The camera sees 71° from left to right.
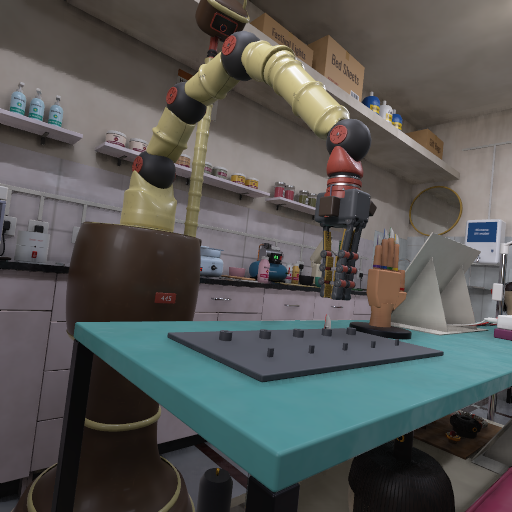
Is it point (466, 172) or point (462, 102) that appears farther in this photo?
point (466, 172)

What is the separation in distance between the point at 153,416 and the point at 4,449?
617 mm

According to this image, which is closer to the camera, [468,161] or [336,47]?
[336,47]

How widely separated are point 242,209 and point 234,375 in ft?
7.126

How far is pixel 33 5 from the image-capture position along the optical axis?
1644 mm

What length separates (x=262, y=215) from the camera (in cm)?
261.8

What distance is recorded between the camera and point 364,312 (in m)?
2.689

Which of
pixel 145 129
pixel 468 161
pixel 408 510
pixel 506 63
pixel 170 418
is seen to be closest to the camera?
pixel 408 510

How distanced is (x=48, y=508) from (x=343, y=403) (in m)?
1.032

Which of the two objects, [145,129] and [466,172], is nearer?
[145,129]

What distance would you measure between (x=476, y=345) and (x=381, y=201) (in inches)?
121.75

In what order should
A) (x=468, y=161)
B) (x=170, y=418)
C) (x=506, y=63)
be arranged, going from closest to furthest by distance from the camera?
(x=170, y=418) < (x=506, y=63) < (x=468, y=161)

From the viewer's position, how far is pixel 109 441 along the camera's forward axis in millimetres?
985

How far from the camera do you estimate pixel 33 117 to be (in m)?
1.606

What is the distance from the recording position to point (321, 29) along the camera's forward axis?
2.662 metres

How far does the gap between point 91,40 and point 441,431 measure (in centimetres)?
232.3

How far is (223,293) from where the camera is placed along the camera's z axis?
5.984ft

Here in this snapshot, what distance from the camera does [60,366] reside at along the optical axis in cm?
134.2

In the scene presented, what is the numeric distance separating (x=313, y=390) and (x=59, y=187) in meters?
1.784

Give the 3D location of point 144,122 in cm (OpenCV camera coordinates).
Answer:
(-62.5, -74.9, 201.0)

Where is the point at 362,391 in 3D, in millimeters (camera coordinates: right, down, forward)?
(108, 137, 364)

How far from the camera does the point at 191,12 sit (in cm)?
170.6

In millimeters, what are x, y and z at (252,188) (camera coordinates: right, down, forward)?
(-23, -441, 2339)
